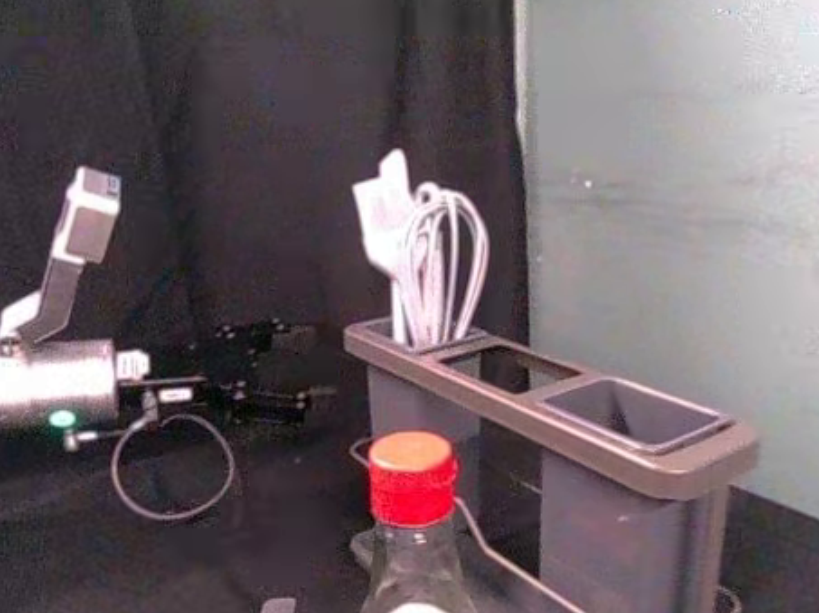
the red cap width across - 1 inch
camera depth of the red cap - 9 inches
